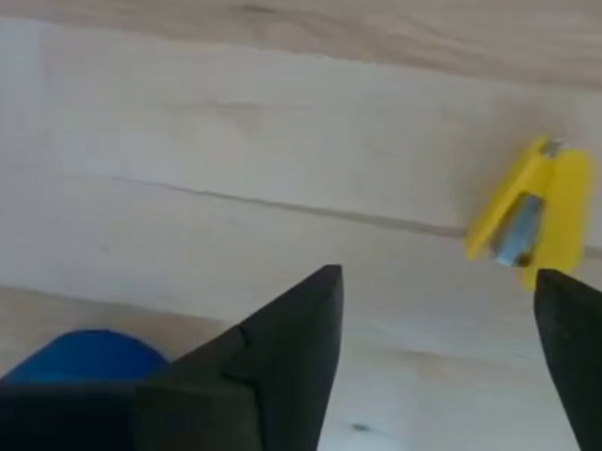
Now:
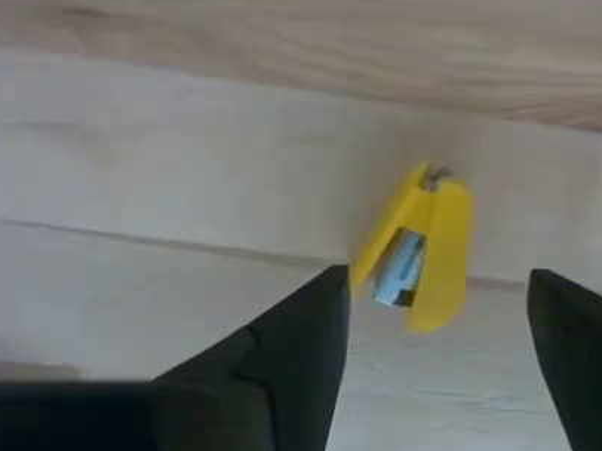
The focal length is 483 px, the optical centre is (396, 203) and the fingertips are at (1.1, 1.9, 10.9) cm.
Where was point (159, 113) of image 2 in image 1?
[310, 94]
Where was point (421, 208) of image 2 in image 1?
[542, 173]
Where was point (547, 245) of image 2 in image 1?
out of view
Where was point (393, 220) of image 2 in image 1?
[515, 184]
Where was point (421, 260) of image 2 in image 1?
[540, 223]
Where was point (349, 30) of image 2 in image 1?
[480, 18]
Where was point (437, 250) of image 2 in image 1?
[555, 214]
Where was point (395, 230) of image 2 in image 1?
[516, 194]
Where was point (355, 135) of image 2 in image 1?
[480, 112]
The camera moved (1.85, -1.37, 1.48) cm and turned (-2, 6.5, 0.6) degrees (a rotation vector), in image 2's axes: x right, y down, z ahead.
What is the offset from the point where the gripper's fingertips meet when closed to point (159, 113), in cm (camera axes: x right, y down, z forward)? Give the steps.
Match in image 1: (310, 94)
Lens distortion: small
Corrected for the turn = (310, 94) rotated by (2, -6.5, -0.6) degrees = (250, 74)
Parallax in x = 250 − 159 = 91 px
Pixels from centre = 250 − 396 = -146 px
Depth = (focal length × move right − pixels from centre × move ahead) / parallax = (483 × 1.85 − (-146) × 1.48) / 91 = (893.55 − (-216.08)) / 91 = 1109.63 / 91 = 12.2 cm
Right of the camera = (x − centre x) × depth / focal length = (159 − 396) × 12.2 / 483 = -6.0 cm
Down from the camera = (y − centre y) × depth / focal length = (113 − 203) × 12.2 / 483 = -2.3 cm
From the fingertips = (right, down, depth) − fingertips = (-6.0, -2.3, 12.2) − (1.1, 1.9, 10.9) = (-7.1, -4.2, 1.3) cm
Between the fingers? no
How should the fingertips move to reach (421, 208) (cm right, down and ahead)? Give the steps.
Match in image 1: (542, 173)
Lens distortion: small
Corrected for the turn = (542, 173) rotated by (2, -6.5, -0.6) degrees = (484, 156)
Parallax in x = 484 − 421 = 63 px
Pixels from centre = 484 − 396 = 88 px
Depth = (focal length × move right − pixels from centre × move ahead) / parallax = (483 × 1.85 − 88 × 1.48) / 63 = (893.55 − 130.24) / 63 = 763.31 / 63 = 12.1 cm
Right of the camera = (x − centre x) × depth / focal length = (421 − 396) × 12.1 / 483 = 0.6 cm
Down from the camera = (y − centre y) × depth / focal length = (208 − 203) × 12.1 / 483 = 0.1 cm
From the fingertips = (right, down, depth) − fingertips = (0.6, 0.1, 12.1) − (1.1, 1.9, 10.9) = (-0.5, -1.8, 1.2) cm
Between the fingers? no
